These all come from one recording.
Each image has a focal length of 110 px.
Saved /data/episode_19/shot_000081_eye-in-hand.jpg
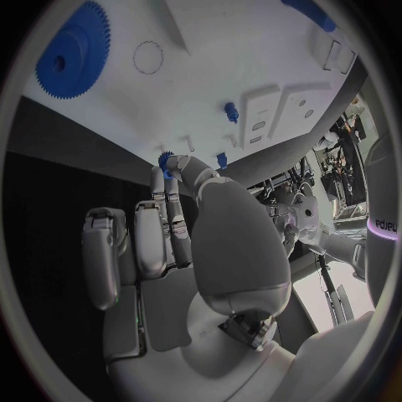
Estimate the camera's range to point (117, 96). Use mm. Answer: 66 mm
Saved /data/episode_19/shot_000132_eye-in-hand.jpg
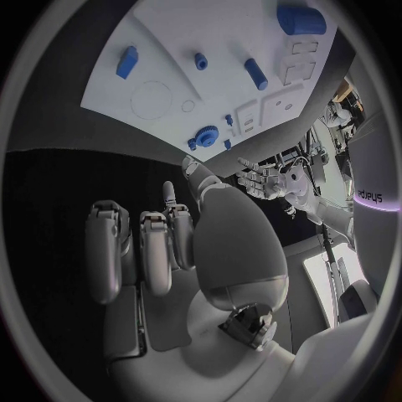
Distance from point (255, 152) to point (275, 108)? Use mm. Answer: 316 mm
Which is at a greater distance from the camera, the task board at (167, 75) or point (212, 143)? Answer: point (212, 143)
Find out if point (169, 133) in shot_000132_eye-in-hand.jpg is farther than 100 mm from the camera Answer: yep
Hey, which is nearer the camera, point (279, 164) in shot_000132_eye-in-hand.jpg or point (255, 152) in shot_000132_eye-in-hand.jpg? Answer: point (255, 152) in shot_000132_eye-in-hand.jpg
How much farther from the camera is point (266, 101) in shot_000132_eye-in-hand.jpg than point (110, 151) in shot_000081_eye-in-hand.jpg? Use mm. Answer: 60 mm
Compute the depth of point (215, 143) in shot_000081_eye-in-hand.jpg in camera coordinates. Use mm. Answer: 182 mm
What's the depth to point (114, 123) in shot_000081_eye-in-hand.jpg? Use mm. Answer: 87 mm
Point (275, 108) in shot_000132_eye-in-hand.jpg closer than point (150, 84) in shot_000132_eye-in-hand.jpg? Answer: nope
